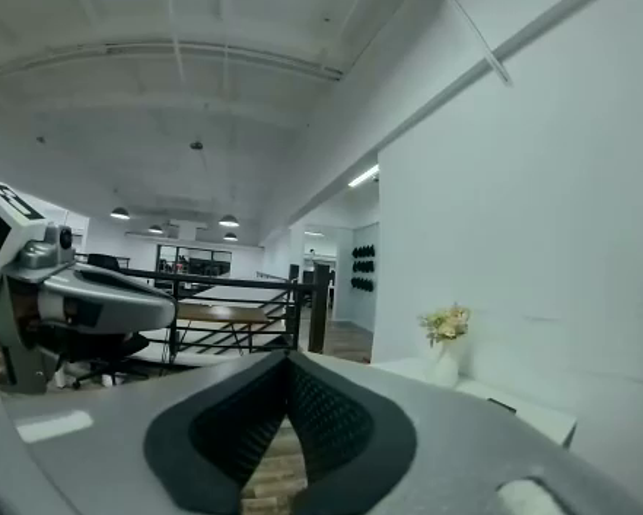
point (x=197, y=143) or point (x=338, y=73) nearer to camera Point (x=338, y=73).
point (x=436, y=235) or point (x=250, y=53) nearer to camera Point (x=436, y=235).
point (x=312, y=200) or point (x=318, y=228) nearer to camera Point (x=312, y=200).
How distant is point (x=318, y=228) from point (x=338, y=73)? Approximately 3.56m.
